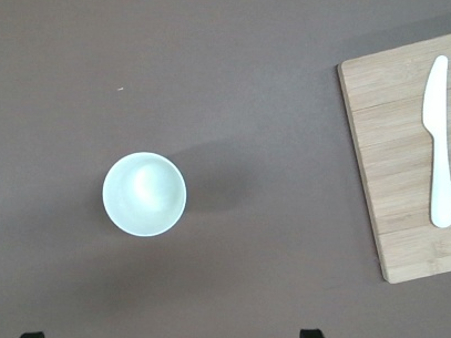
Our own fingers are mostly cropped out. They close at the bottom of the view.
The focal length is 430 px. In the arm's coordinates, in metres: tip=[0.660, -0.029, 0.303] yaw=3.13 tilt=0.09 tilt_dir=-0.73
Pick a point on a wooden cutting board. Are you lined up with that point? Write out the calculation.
Wooden cutting board: pixel (398, 214)
Going straight down, the gripper lands at: (207, 220)
Gap right in the picture ≈ 0.198 m
Gap up in the picture ≈ 0.007 m
Picture right, in the arm's axes = (cos(yaw), sin(yaw)) = (cos(3.13), sin(3.13)) = (-1.000, 0.012)
Picture up, in the arm's axes = (-sin(yaw), cos(yaw)) = (-0.012, -1.000)
Move = gap right × picture right + gap up × picture up = 0.198 × (-1.000, 0.012) + 0.007 × (-0.012, -1.000) = (-0.198, -0.005) m
Target = tip + move = (0.660, -0.029) + (-0.198, -0.005) = (0.462, -0.034) m
Distance to move = √((-0.198)² + (-0.005)²) = 0.198 m
Lined up (within 0.02 m)? 0.198 ≥ 0.02, so no
